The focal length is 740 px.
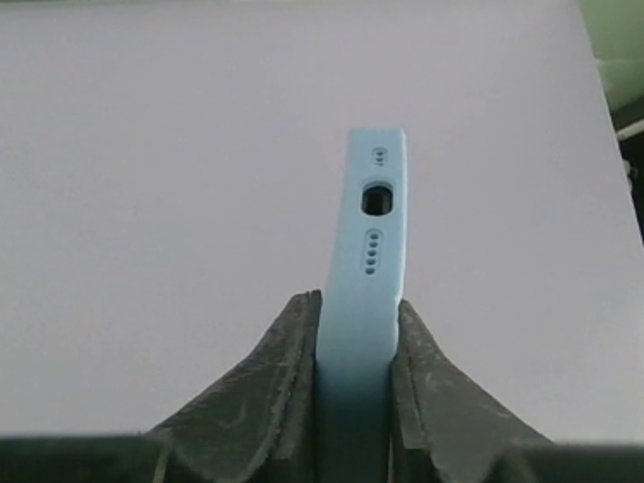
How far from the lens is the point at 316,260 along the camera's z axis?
0.827 m

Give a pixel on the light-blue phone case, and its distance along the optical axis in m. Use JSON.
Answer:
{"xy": [373, 210], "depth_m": 0.141}

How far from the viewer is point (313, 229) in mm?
832

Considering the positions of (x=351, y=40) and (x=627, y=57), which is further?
(x=627, y=57)

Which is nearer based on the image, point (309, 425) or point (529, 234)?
point (309, 425)

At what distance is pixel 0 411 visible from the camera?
741 mm

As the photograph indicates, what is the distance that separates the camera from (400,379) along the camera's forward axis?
0.098m

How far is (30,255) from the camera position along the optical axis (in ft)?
2.522

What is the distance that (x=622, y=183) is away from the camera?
3.022 ft

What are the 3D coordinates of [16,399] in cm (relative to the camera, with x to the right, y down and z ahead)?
(-29.8, 15.4, 74.6)

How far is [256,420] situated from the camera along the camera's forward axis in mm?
85

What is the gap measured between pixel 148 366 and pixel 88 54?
34.2 cm

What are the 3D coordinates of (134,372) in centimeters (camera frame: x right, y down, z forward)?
(-19.0, 13.3, 77.3)

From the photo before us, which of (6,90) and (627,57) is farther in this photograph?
(627,57)

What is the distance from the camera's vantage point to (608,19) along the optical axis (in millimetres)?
1651

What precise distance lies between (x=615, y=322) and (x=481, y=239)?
19.8 centimetres

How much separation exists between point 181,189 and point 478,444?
2.484 ft

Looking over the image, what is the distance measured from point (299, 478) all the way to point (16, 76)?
2.628ft
